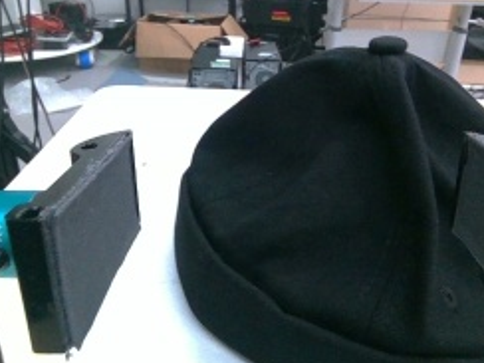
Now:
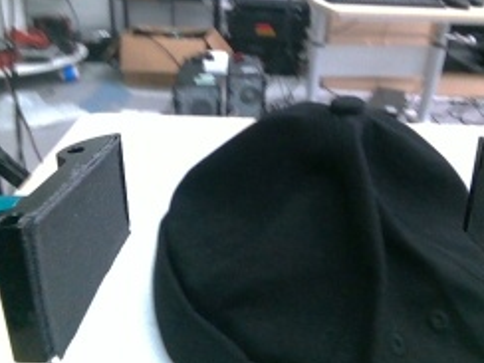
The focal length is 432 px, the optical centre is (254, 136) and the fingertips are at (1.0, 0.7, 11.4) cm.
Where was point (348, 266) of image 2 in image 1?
[392, 214]
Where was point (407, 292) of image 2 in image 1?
[454, 245]
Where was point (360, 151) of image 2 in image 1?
[405, 91]
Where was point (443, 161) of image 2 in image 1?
out of view
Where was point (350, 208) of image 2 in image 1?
[394, 152]
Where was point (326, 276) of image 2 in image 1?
[367, 225]
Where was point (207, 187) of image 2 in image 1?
[231, 139]
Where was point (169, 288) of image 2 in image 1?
[194, 240]
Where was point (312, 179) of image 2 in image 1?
[348, 127]
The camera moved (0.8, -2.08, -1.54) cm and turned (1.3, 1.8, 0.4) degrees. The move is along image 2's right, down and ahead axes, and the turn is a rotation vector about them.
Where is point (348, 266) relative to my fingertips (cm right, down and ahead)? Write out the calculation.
Same point in image 1: (392, 214)
Lens distortion: small
With the camera's turn undone = (392, 214) rotated by (-1.3, -1.8, -0.4) degrees = (378, 222)
Disparity in y = 222 − 266 = -44 px
Pixels from centre = 222 − 136 = 86 px
Depth = (focal length × move down − pixels from centre × move ahead) ÷ disparity = (432 × (-2.08) − 86 × (-1.54)) ÷ (-44) = (-898.56 − (-132.44)) ÷ (-44) = -766.12 ÷ (-44) = 17.4 cm
Right of the camera = (x − centre x) × depth ÷ focal length = (348 − 254) × 17.4 ÷ 432 = 3.8 cm
Down from the camera = (y − centre y) × depth ÷ focal length = (266 − 136) × 17.4 ÷ 432 = 5.2 cm
Offset = (right, down, depth) − fingertips = (3.8, 5.2, 17.4) − (1.0, 0.7, 11.4) = (2.8, 4.5, 6.0) cm
Would closing now pinch that exact spot? no
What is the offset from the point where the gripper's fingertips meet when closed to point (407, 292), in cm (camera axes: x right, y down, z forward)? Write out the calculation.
Same point in image 1: (454, 245)
Lens distortion: small
With the camera's turn undone = (454, 245) rotated by (-1.3, -1.8, -0.4) degrees = (440, 253)
Disparity in y = 253 − 292 = -39 px
Pixels from centre = 253 − 136 = 117 px
Depth = (focal length × move down − pixels from centre × move ahead) ÷ disparity = (432 × (-2.08) − 117 × (-1.54)) ÷ (-39) = (-898.56 − (-180.18)) ÷ (-39) = -718.38 ÷ (-39) = 18.4 cm
Right of the camera = (x − centre x) × depth ÷ focal length = (407 − 254) × 18.4 ÷ 432 = 6.5 cm
Down from the camera = (y − centre y) × depth ÷ focal length = (292 − 136) × 18.4 ÷ 432 = 6.6 cm
Offset = (right, down, depth) − fingertips = (6.5, 6.6, 18.4) − (1.0, 0.7, 11.4) = (5.5, 5.9, 7.0) cm
Would closing now pinch that exact spot? no
